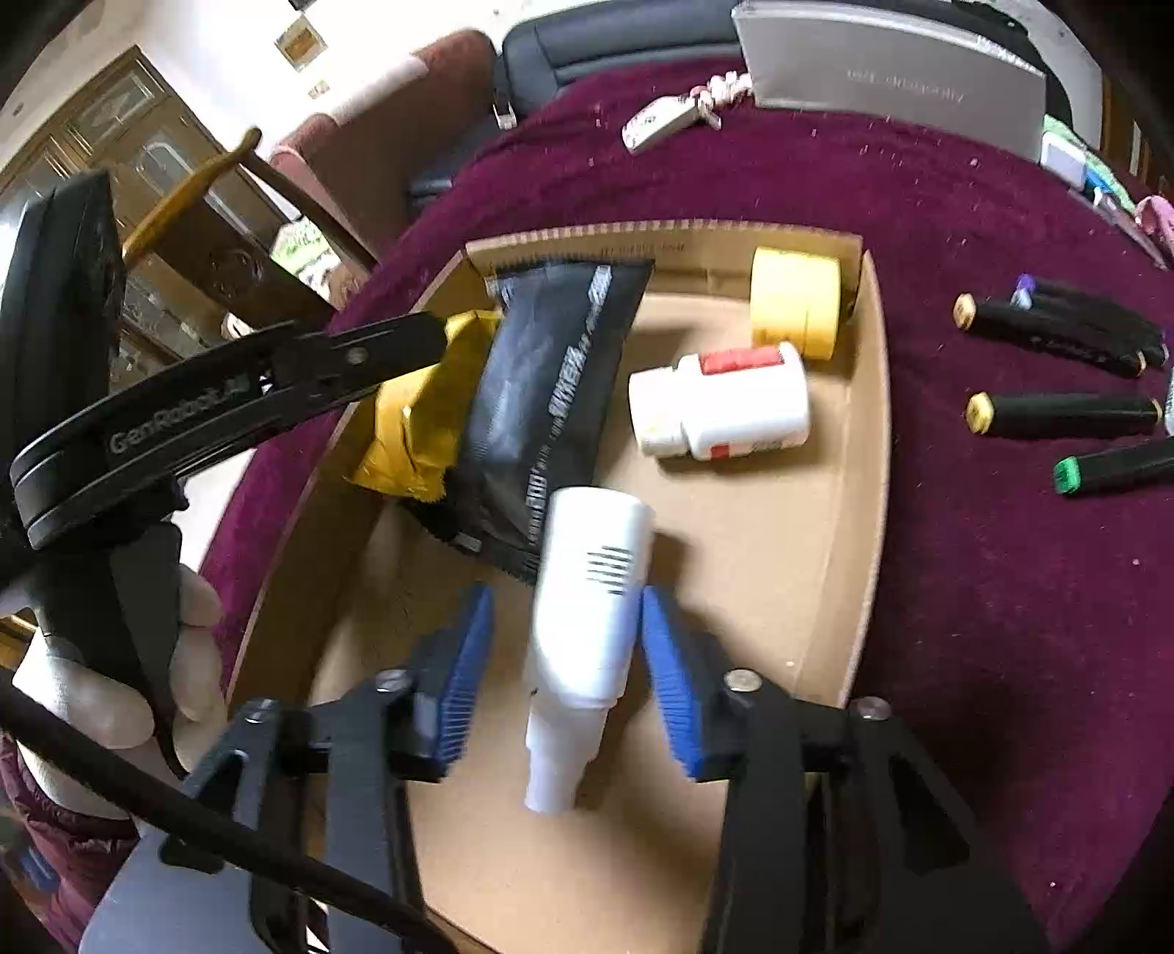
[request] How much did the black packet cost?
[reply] The photo can't show what it cost.
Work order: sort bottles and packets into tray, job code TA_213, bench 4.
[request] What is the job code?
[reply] TA_213
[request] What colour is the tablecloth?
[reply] Dark purple or maroon.
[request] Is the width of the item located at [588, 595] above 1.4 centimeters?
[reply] Yes.
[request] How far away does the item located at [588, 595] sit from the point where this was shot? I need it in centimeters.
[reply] Around 11 centimeters.
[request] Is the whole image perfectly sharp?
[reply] No, parts are blurry.
